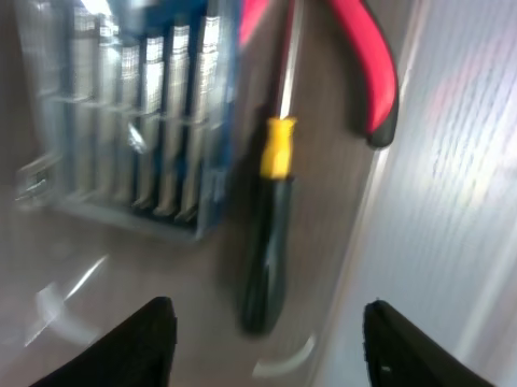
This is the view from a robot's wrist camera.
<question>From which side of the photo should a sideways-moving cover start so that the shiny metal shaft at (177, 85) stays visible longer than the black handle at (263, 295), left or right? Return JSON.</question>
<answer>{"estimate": "right"}</answer>
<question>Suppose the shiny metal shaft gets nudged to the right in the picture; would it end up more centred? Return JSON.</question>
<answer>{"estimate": "yes"}</answer>
